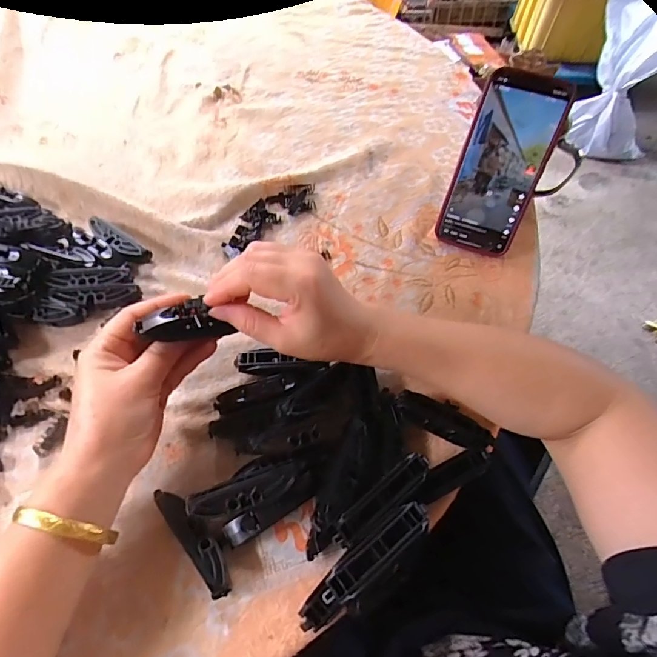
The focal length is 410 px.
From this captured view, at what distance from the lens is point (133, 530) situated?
0.29 m

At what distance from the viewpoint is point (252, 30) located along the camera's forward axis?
60.1 cm

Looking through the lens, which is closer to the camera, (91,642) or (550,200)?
(91,642)

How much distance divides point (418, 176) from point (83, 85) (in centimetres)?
43.5

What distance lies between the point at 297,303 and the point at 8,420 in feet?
0.81

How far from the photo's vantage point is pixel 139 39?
0.57 m

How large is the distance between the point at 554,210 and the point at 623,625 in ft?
3.62

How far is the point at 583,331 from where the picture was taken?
1.15 m

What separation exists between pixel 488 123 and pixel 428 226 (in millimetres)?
105

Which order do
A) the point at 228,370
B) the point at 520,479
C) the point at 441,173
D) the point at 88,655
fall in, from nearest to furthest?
the point at 88,655
the point at 228,370
the point at 441,173
the point at 520,479

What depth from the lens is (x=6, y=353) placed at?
0.34 meters

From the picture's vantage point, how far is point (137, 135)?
1.585 feet

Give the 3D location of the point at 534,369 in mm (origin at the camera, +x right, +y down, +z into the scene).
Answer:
(159, 32, 317)

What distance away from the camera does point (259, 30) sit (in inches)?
23.74

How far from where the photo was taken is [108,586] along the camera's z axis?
26.9 centimetres

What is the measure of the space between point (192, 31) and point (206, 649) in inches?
28.25

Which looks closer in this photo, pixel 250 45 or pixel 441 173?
pixel 441 173

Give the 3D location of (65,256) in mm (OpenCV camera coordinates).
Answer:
(-239, -66, 374)

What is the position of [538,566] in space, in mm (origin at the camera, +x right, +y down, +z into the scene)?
(246, 279, 481)

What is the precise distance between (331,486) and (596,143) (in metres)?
1.16

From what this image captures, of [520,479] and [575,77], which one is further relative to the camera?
[575,77]

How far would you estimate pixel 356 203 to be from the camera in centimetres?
44.6

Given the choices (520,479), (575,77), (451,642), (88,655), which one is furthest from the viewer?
(575,77)
